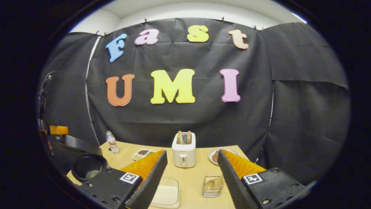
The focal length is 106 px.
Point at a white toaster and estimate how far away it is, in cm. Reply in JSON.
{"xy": [184, 149], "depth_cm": 48.3}
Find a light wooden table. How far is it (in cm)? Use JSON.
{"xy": [194, 174], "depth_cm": 45.6}
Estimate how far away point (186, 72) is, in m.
0.772
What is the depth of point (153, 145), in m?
0.821
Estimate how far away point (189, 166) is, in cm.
50.4
